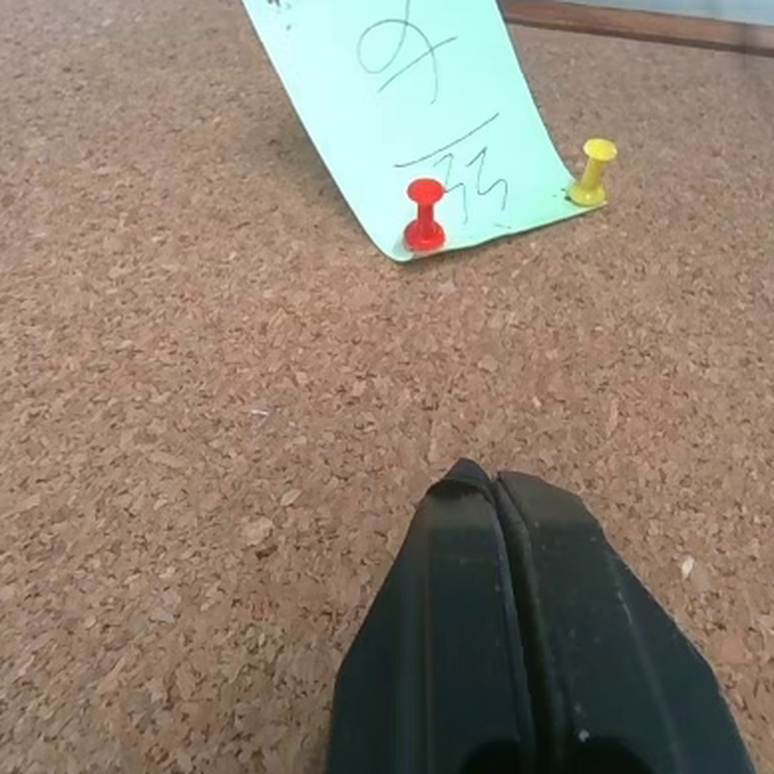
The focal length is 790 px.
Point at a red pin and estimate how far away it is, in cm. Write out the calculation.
Position in the image: (424, 213)
Opposite edges: (424, 178), (424, 253)
Apparent size = 253 - 178 = 75 px
Real size ≈ 1.4 cm
Depth = focal length · real size / apparent size = 790 · 1.4 / 75 = 14.7 cm
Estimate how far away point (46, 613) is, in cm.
9.8
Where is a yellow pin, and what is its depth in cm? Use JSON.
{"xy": [593, 164], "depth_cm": 16.2}
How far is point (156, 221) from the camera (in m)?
0.160
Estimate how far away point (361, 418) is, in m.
0.123
